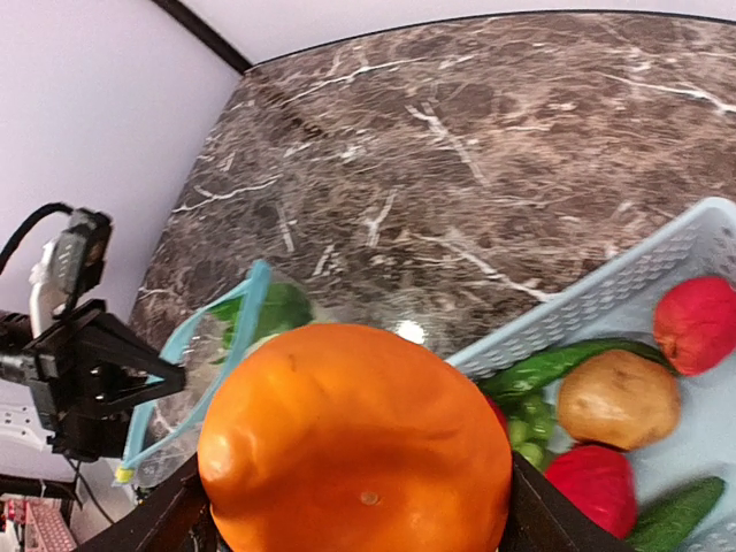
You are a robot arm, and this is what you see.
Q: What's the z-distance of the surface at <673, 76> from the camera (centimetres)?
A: 27.8 centimetres
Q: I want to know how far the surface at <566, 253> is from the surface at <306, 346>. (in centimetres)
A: 28.7 centimetres
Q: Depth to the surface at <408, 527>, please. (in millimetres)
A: 71 millimetres
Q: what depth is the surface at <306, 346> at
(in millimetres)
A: 83 millimetres
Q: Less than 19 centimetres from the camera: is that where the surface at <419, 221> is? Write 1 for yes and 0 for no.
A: 0
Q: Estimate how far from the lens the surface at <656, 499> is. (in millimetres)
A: 191 millimetres
